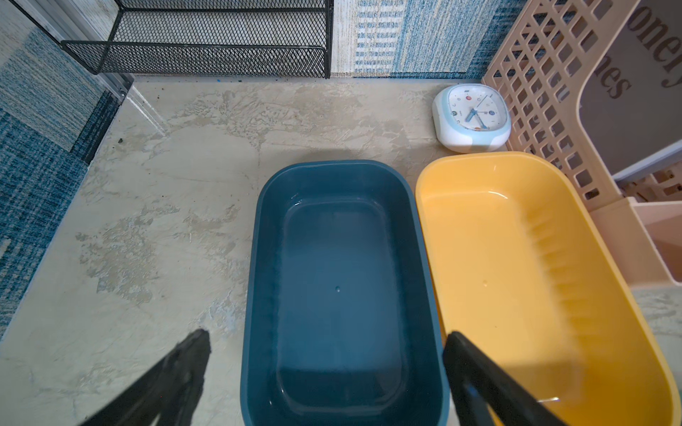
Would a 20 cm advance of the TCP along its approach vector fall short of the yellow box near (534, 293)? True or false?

false

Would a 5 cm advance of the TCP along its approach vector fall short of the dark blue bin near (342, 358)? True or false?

true

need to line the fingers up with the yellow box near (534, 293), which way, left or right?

right

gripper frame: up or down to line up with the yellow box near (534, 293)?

down

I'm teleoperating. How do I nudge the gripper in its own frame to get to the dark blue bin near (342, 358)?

0.4 in right; 5.9 in down; 3.5 in forward

